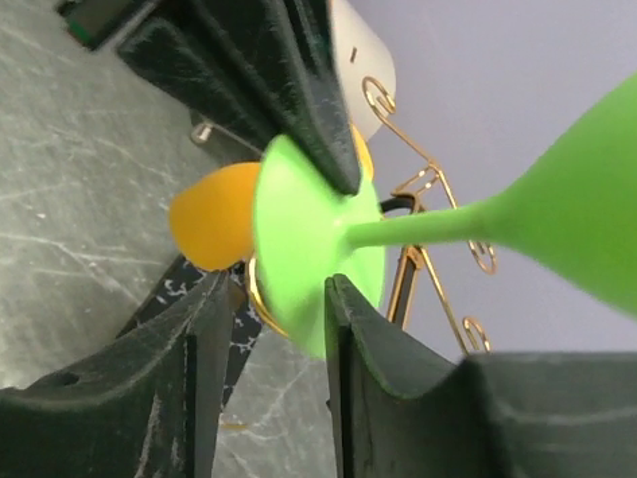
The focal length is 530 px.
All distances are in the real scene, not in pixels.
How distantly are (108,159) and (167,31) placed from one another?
0.49m

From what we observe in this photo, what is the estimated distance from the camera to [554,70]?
0.70 metres

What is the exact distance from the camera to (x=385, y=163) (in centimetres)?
84.6

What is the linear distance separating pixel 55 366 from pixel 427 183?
0.40m

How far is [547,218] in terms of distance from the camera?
12.9cm

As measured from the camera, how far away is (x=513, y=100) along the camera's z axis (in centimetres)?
73.6

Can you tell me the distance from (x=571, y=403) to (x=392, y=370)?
0.152 ft

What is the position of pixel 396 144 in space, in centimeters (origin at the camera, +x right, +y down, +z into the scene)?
(12.2, -14.9, 83.2)

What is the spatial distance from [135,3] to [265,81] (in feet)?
0.12

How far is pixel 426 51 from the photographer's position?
788 mm

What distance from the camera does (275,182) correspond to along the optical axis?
14.9cm

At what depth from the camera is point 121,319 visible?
0.52 m

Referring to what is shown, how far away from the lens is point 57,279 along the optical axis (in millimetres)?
481

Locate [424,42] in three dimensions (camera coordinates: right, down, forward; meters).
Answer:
(0.159, -0.295, 0.788)

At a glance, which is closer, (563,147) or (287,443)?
(563,147)

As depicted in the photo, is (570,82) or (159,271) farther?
(570,82)

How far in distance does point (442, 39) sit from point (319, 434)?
0.59m

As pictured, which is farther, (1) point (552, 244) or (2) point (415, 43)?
(2) point (415, 43)

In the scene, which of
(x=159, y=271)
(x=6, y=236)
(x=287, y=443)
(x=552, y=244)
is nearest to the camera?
(x=552, y=244)

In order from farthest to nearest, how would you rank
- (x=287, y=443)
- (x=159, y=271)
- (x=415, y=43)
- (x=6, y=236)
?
(x=415, y=43)
(x=287, y=443)
(x=159, y=271)
(x=6, y=236)

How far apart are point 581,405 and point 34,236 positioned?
52.4 centimetres

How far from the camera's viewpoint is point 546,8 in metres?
0.70

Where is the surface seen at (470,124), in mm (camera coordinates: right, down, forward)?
(220, -167, 770)
